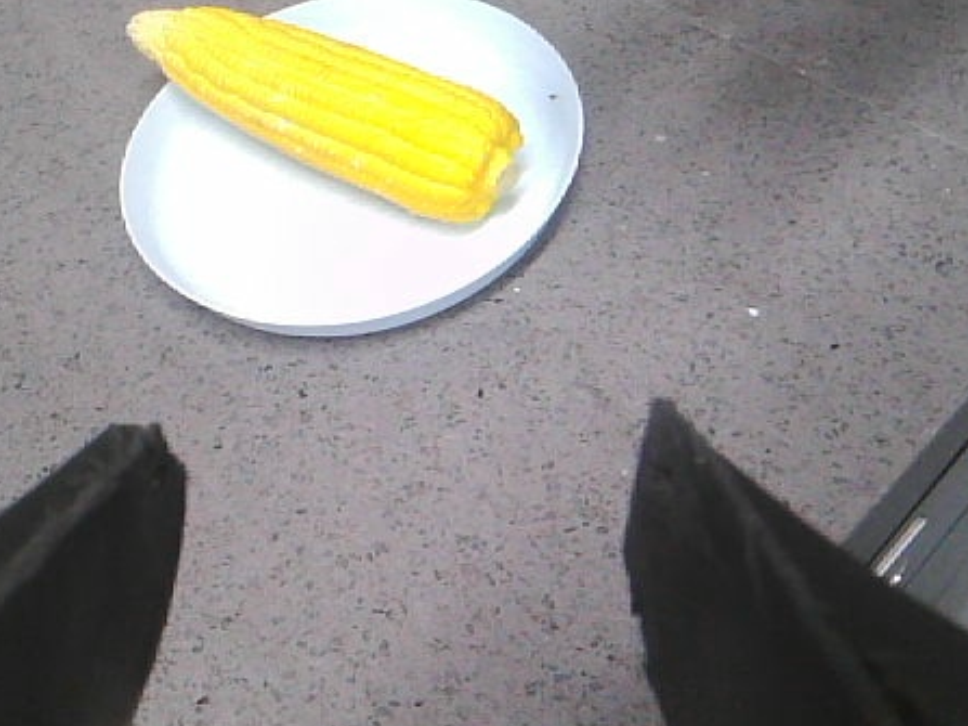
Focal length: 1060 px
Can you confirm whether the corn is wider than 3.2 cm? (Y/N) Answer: Y
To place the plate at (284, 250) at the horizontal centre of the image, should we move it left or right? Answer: right
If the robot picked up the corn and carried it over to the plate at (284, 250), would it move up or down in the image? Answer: down
